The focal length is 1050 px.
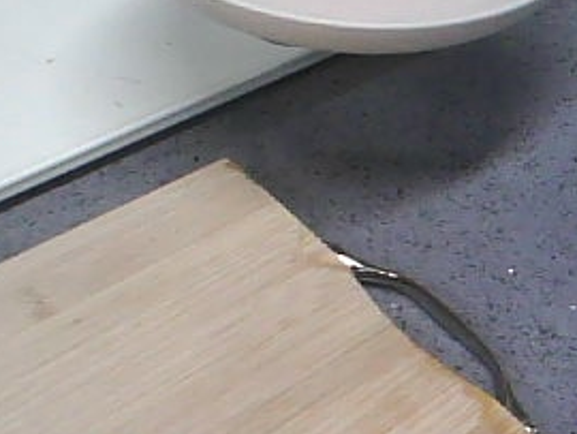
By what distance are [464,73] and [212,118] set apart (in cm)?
12.3

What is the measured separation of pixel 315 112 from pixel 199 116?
0.170ft

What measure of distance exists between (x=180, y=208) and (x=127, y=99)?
91 millimetres

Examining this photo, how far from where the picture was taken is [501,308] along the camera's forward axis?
39.6 centimetres

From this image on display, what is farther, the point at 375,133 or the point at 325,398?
the point at 375,133

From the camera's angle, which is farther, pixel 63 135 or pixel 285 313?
pixel 63 135

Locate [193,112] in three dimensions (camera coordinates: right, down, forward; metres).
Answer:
(-0.041, -0.046, 0.477)

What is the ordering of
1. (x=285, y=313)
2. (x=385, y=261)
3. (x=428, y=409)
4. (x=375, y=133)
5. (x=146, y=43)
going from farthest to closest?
1. (x=146, y=43)
2. (x=375, y=133)
3. (x=385, y=261)
4. (x=285, y=313)
5. (x=428, y=409)

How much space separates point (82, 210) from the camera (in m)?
0.45

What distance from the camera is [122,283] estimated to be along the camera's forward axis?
0.40 m

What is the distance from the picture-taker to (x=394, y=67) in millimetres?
512

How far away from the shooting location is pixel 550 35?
527mm

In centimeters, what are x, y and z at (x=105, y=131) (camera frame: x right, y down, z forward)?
(-7.8, -3.7, 47.6)

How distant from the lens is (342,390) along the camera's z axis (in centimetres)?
35.3

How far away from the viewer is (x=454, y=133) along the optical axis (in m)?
0.47

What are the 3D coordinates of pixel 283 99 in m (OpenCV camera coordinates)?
(-0.002, -0.054, 0.495)

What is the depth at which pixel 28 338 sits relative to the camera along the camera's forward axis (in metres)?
0.38

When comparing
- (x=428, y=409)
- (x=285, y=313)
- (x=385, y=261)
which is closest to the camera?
(x=428, y=409)

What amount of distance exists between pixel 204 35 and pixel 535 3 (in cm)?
20.9

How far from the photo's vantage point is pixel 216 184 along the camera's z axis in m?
0.43

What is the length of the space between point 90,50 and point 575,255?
0.25m

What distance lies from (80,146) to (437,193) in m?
0.15

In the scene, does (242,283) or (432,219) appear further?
(432,219)
